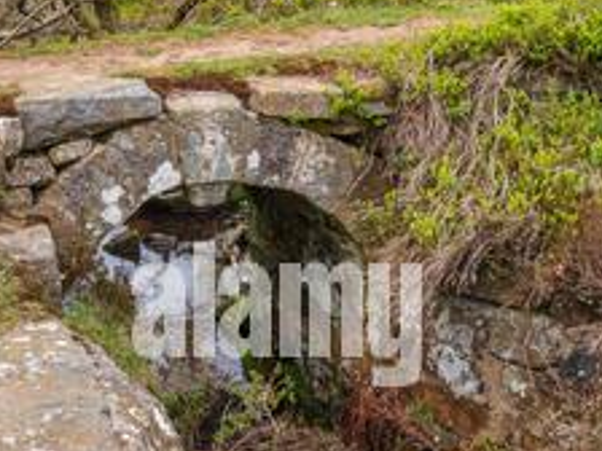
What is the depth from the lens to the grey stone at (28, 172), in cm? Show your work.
Edge pixels: (5, 175), (55, 168)
Real size parallel to the image plane ≈ 33.9 cm
Apparent size = √((55 - 5)² + (175 - 168)²) = 50 px
Focal length ≈ 1180 px
Distance = focal length · real size / apparent size = 1180 · 33.9 / 50 = 800.0 cm
